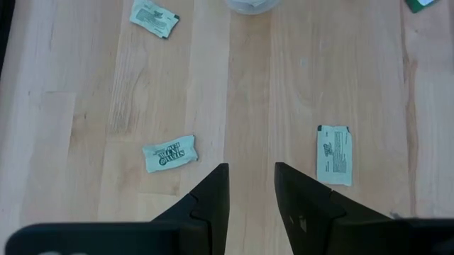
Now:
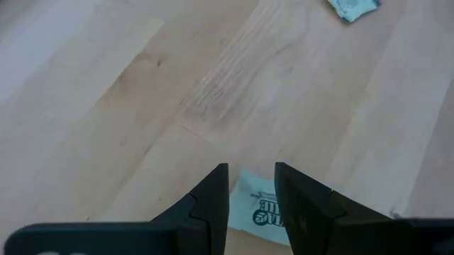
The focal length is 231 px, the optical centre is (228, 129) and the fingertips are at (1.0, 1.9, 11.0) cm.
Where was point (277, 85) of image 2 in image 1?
[146, 95]
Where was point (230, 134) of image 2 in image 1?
[134, 133]
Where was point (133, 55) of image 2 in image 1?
[71, 119]
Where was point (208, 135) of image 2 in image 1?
[125, 139]
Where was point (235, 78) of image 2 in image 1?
[124, 104]
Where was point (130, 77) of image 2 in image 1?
[76, 131]
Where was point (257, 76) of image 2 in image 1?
[134, 96]
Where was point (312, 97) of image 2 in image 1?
[164, 93]
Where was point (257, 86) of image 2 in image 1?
[136, 102]
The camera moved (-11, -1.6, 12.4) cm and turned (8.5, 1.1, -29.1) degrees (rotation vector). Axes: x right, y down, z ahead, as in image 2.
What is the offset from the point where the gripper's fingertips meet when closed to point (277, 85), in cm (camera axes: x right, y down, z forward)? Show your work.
In image 1: (146, 95)
Lens distortion: small
Without the rotation = (146, 95) rotated by (-8.5, -1.1, 29.1) degrees = (161, 92)
Shift in x = 161 - 277 = -116 px
Pixels from centre = 161 - 228 = -67 px
Depth = (focal length × move right - pixels from centre × move ahead) / shift = (231 × (-11) - (-67) × 12.4) / (-116) = (-2541 - (-830.8)) / (-116) = -1710.2 / (-116) = 14.7 cm
Right of the camera = (x - centre x) × depth / focal length = (277 - 228) × 14.7 / 231 = 3.1 cm
Down from the camera = (y - centre y) × depth / focal length = (85 - 129) × 14.7 / 231 = -2.8 cm
Offset = (right, down, depth) - fingertips = (3.1, -2.8, 14.7) - (1.0, 1.9, 11.0) = (2.1, -4.7, 3.7) cm
Between the fingers? no
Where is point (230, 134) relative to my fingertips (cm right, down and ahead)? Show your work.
In image 1: (134, 133)
Lens distortion: small
Without the rotation = (134, 133) rotated by (-8.5, -1.1, 29.1) degrees = (131, 118)
Shift in x = 131 - 230 = -99 px
Pixels from centre = 131 - 228 = -97 px
Depth = (focal length × move right - pixels from centre × move ahead) / shift = (231 × (-11) - (-97) × 12.4) / (-99) = (-2541 - (-1202.8)) / (-99) = -1338.2 / (-99) = 13.5 cm
Right of the camera = (x - centre x) × depth / focal length = (230 - 228) × 13.5 / 231 = 0.1 cm
Down from the camera = (y - centre y) × depth / focal length = (134 - 129) × 13.5 / 231 = 0.3 cm
Offset = (right, down, depth) - fingertips = (0.1, 0.3, 13.5) - (1.0, 1.9, 11.0) = (-0.9, -1.6, 2.5) cm
Between the fingers? no
